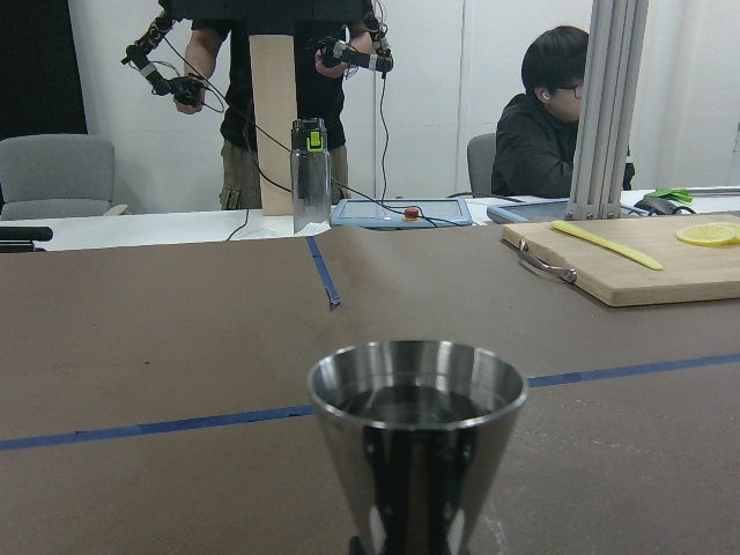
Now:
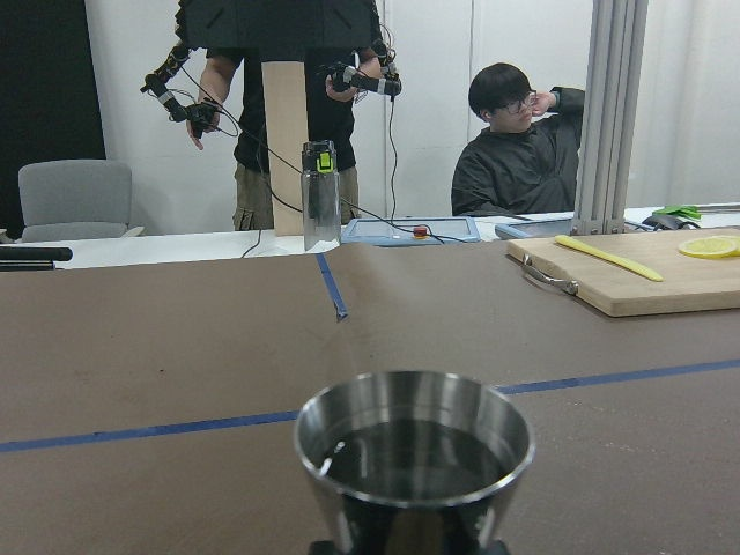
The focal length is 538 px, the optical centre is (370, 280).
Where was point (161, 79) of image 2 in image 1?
[143, 50]
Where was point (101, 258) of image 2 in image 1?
[83, 237]
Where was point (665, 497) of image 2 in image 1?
[675, 503]
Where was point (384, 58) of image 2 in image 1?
[376, 33]
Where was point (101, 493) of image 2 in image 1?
[82, 499]
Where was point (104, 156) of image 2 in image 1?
[86, 131]
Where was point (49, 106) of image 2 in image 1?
[27, 78]
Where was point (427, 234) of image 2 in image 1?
[418, 215]
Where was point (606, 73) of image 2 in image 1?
[607, 53]
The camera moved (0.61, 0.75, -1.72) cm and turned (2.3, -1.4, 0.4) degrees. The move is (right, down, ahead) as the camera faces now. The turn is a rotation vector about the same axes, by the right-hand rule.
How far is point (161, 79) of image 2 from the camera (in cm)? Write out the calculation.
Match in image 1: (143, 50)
Lens distortion: small
Corrected for the turn = (143, 50) rotated by (-2.3, 1.4, -0.4) degrees = (160, 79)
Parallax in x = 160 - 161 = -1 px, too small to triangulate
Depth: about 126.1 cm
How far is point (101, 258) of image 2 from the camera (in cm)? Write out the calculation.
Match in image 1: (83, 237)
Lens distortion: small
Corrected for the turn = (83, 237) rotated by (-2.3, 1.4, -0.4) degrees = (100, 261)
Parallax in y = 261 - 258 = 3 px, too small to triangulate
Depth: about 113.8 cm
